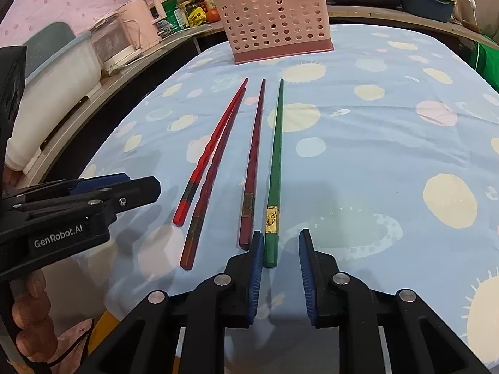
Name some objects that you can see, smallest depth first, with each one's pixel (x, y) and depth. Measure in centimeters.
green chopstick: [271, 236], 13.3 cm
red chopstick: [192, 239], 14.0 cm
red chopstick: [247, 219], 14.2 cm
red chopstick: [179, 218], 15.5 cm

